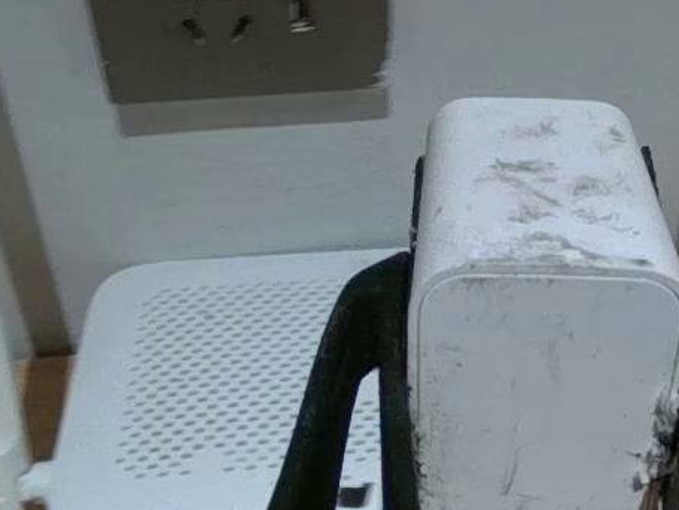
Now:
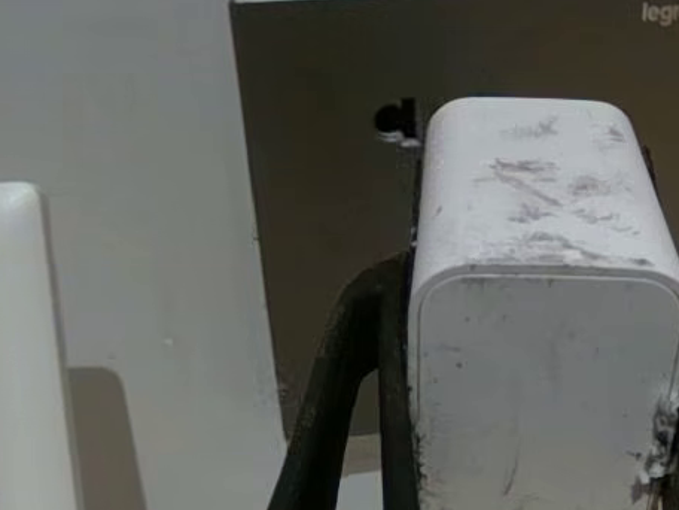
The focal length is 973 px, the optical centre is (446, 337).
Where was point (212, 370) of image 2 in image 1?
[57, 54]
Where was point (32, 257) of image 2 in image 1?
out of view
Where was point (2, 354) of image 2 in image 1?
out of view
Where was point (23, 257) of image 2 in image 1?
out of view
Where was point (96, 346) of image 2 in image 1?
out of view
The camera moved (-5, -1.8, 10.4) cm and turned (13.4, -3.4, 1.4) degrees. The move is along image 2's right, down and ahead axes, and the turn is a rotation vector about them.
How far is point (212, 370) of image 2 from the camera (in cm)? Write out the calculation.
Same point in image 1: (57, 54)
Lens distortion: small
Without the rotation = (57, 54) rotated by (-13.4, 3.4, -1.4) degrees = (132, 301)
Disparity in x = 132 - 212 = -80 px
Pixels from centre = 132 - 446 = -314 px
Depth = (focal length * move right - pixels from centre * move ahead) / disparity = (973 * (-5) - (-314) * 10.4) / (-80) = (-4865 - (-3265.6)) / (-80) = -1599.4 / (-80) = 20.0 cm
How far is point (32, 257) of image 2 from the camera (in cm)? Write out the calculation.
Same point in image 1: out of view, so can't triangulate
Estimated depth ~ 14.2 cm
